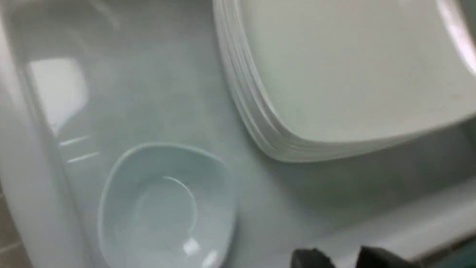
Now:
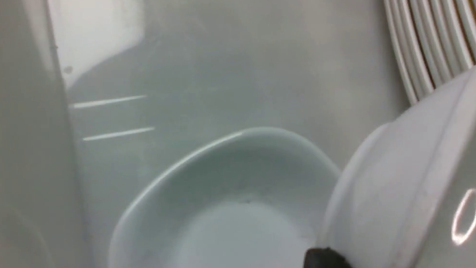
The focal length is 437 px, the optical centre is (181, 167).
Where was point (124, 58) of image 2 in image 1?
[83, 114]
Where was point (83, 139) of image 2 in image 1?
[68, 161]
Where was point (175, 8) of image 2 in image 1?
[107, 82]
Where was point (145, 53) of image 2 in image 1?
[94, 109]
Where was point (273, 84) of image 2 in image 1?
[170, 116]
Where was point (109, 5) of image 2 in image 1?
[69, 85]
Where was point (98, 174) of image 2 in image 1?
[78, 179]
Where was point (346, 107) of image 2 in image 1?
[213, 123]
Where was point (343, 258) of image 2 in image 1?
on the gripper
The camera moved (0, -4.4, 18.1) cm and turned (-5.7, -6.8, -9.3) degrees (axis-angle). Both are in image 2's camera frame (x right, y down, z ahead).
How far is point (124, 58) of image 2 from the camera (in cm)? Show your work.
In image 1: (83, 114)
Lens distortion: small
Without the rotation = (83, 114) rotated by (5.7, 6.8, 9.3) degrees = (148, 60)
Shift in x = 148 − 124 = 24 px
Pixels from centre = 148 − 181 = -33 px
Depth = (focal length × move right − pixels from centre × move ahead) / shift = (437 × 0 − (-33) × 18.1) / 24 = (0 − (-597.3)) / 24 = 597.3 / 24 = 24.9 cm
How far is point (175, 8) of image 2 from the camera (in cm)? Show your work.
In image 1: (107, 82)
Lens distortion: small
Without the rotation = (107, 82) rotated by (5.7, 6.8, 9.3) degrees = (177, 30)
Shift in y = 30 − 8 = 22 px
Pixels from centre = 30 − 167 = -137 px
Depth = (focal length × move down − pixels from centre × move ahead) / shift = (437 × (-4.4) − (-137) × 18.1) / 22 = (-1922.8 − (-2479.7)) / 22 = 556.9 / 22 = 25.3 cm
